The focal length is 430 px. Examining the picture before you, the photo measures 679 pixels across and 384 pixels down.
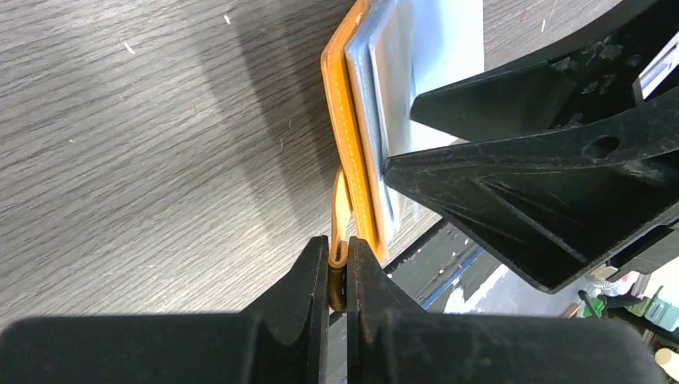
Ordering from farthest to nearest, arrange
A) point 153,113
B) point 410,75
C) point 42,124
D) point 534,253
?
1. point 410,75
2. point 534,253
3. point 153,113
4. point 42,124

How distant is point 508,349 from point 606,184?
131 millimetres

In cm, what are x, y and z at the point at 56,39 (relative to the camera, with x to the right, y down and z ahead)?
(-7.8, -4.2, 11.8)

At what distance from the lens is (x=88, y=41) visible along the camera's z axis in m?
0.12

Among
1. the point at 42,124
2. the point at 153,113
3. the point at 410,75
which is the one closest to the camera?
the point at 42,124

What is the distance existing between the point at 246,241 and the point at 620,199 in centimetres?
14.3

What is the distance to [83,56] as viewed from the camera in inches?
4.88

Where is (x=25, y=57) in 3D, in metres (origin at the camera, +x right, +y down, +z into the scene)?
(-0.084, -0.036, 0.115)

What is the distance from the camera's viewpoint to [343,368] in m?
0.28

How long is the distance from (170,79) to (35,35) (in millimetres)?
38

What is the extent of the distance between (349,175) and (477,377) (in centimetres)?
12.5

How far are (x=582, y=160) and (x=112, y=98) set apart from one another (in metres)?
0.14

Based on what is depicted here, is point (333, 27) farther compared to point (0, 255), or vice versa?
point (333, 27)

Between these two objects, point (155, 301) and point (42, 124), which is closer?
point (42, 124)

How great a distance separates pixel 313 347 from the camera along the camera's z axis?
8.8 centimetres

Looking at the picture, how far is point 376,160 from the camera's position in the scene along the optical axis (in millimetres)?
161

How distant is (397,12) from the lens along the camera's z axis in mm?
175

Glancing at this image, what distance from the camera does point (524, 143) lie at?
0.468 feet

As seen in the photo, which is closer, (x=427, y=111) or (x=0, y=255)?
(x=0, y=255)

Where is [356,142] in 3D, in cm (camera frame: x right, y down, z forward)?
(0.6, -1.7, 15.0)

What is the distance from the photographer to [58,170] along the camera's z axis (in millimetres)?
130

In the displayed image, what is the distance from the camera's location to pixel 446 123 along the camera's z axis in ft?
0.67

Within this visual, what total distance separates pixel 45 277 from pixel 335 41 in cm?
12.1
